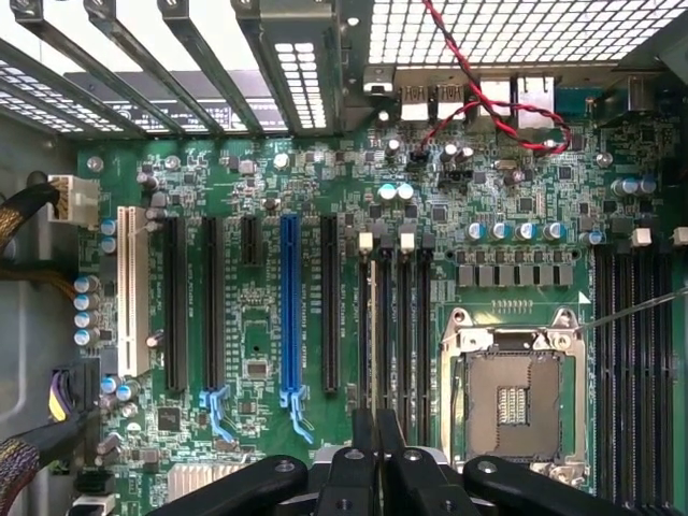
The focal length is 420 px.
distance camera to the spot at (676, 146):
22.3 centimeters
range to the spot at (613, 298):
22.2 centimeters
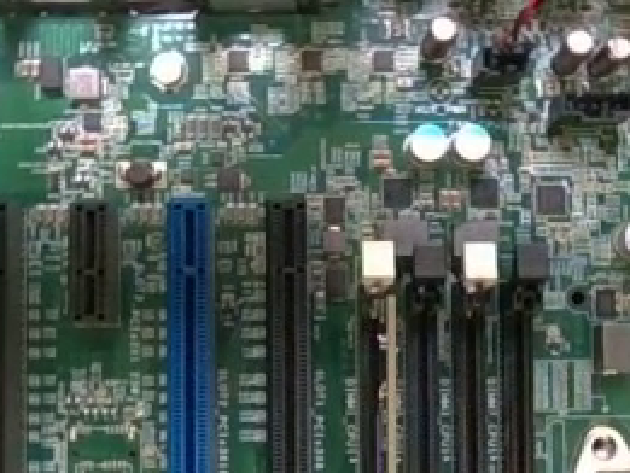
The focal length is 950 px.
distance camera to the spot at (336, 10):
21.4 centimeters
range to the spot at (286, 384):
20.1 centimeters
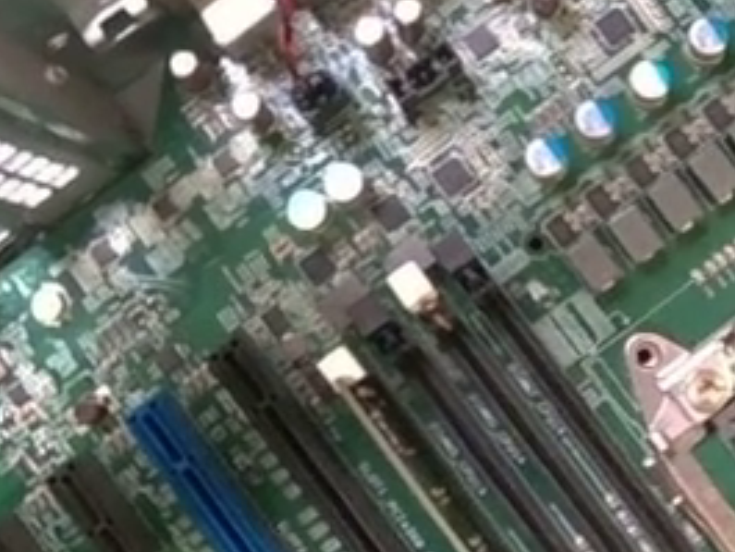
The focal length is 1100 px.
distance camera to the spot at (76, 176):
22.8 centimeters
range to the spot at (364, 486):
22.8 centimeters
